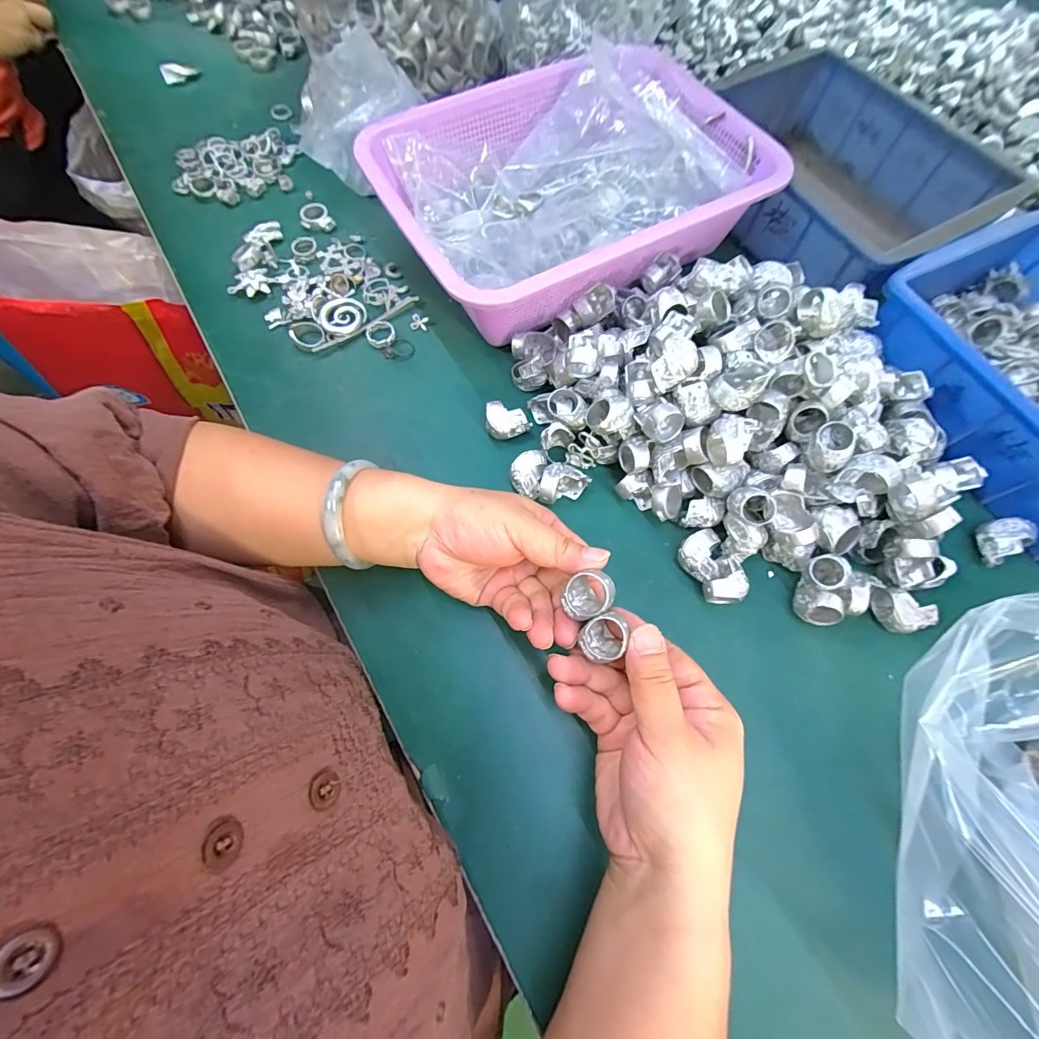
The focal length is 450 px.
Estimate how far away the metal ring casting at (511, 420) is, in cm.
34.1
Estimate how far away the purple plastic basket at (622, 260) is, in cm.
38.3
